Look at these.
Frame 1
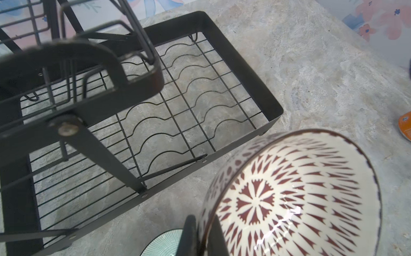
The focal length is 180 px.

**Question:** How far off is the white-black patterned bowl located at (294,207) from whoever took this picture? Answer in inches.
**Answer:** 5.7 inches

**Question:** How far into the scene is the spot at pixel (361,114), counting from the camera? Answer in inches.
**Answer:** 15.7 inches

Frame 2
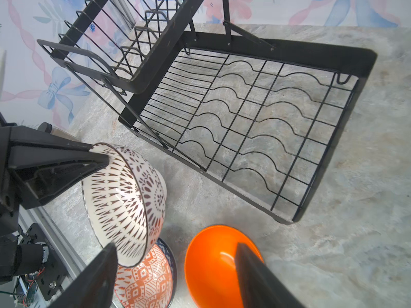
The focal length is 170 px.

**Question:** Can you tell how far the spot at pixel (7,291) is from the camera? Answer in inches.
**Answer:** 14.0 inches

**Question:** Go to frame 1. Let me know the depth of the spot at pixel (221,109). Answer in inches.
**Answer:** 14.8 inches

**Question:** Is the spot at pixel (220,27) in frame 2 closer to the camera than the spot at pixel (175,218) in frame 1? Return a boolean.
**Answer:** false

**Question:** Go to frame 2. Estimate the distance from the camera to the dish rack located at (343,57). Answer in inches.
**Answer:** 13.4 inches

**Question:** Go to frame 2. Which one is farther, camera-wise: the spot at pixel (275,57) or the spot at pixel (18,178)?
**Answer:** the spot at pixel (275,57)

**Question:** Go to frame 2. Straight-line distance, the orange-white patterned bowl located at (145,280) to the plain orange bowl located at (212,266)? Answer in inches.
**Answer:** 4.8 inches

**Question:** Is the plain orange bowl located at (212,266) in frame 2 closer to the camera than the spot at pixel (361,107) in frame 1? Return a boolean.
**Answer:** true

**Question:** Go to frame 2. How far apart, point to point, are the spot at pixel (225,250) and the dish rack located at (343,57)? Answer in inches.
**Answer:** 14.5 inches

